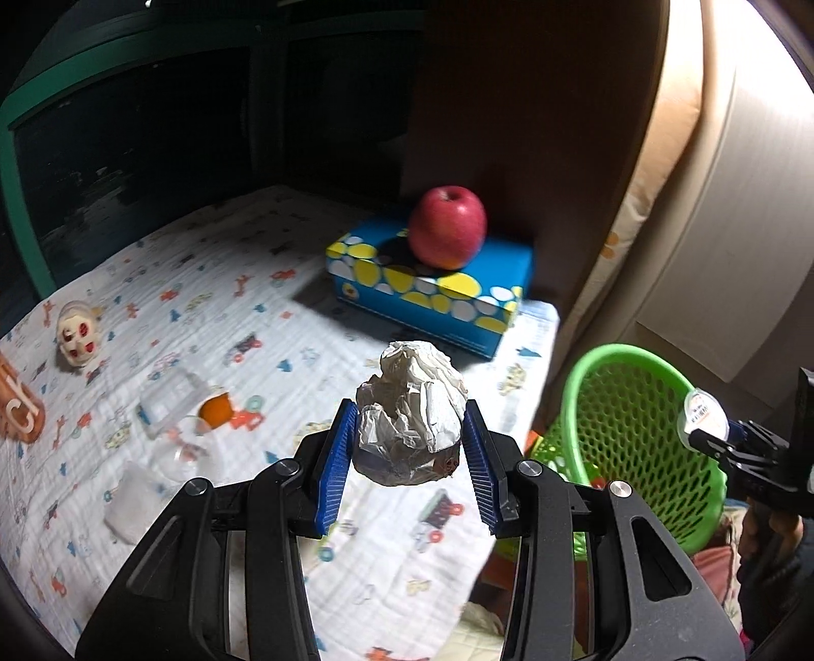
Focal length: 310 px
Planning a pinch grasp on the red apple at <447, 223>: how wide is it, in centimeters? Number only. 8.1
distance from camera to the red apple at <447, 223>, in centimeters? Number only. 28.8
Tell me the distance between the camera and the blue tissue box at <467, 306>. I need it in centimeters. Number only. 31.0
